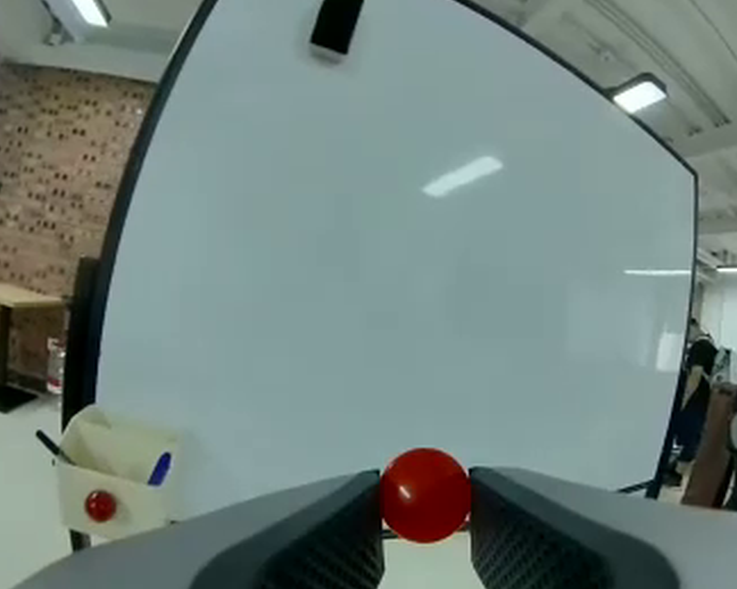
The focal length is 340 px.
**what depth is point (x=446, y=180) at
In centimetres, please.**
47.5 centimetres

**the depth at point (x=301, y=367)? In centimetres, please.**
42.7 centimetres

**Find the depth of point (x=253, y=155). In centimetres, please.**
40.6 centimetres

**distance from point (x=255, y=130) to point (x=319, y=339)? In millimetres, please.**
273 millimetres

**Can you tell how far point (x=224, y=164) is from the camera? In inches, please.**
15.6 inches

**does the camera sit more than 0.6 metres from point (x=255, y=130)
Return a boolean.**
false

